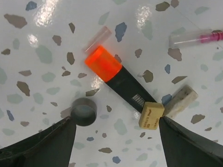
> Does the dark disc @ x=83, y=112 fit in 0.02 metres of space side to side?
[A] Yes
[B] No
B
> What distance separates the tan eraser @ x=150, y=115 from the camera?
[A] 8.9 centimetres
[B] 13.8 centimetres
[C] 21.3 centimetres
C
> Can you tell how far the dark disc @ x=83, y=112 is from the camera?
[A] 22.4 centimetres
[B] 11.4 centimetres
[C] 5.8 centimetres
A
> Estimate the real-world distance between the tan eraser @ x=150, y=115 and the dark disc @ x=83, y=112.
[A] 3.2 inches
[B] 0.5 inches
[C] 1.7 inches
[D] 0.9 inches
A
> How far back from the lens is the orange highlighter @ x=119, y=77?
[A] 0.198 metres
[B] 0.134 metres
A
